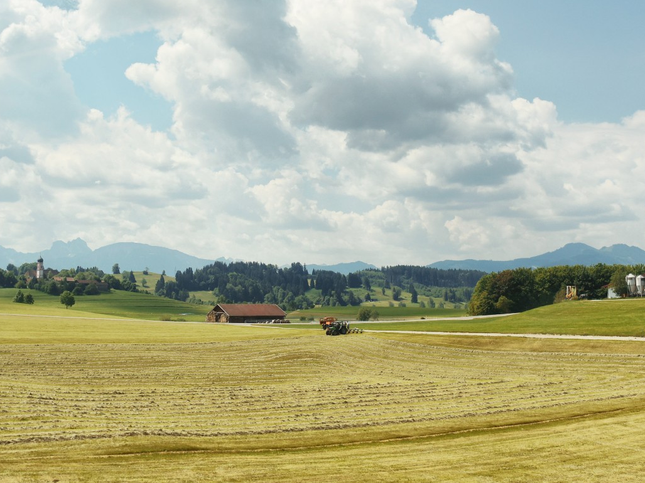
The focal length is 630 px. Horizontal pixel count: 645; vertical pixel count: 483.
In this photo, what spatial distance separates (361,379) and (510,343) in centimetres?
2785

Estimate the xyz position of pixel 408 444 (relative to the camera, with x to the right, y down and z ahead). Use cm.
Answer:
(279, 700, 2362)

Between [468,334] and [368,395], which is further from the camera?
[468,334]

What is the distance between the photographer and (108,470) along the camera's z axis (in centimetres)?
1851

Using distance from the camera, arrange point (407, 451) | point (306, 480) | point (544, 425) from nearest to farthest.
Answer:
point (306, 480), point (407, 451), point (544, 425)

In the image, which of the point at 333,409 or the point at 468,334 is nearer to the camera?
the point at 333,409

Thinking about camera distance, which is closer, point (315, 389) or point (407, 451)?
point (407, 451)

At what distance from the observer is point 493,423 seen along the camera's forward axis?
90.1 feet

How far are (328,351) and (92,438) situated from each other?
35.6m

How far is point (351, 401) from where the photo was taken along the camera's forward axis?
106ft

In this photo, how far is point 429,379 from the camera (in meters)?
41.1

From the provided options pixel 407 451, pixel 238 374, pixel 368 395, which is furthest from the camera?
pixel 238 374

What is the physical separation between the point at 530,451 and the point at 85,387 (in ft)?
73.8

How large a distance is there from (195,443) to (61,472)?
5299mm

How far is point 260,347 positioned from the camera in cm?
6080

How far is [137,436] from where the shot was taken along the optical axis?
74.3ft

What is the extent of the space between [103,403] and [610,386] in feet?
88.2

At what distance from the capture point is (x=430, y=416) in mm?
28511

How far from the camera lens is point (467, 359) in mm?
54753

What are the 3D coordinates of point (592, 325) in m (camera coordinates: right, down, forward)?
(28.10, 8.63, 73.98)

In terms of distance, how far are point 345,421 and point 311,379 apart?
1517 centimetres

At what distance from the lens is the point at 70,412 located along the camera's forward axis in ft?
86.5

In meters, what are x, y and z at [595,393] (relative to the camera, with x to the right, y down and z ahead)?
(13.41, 7.54, 35.42)
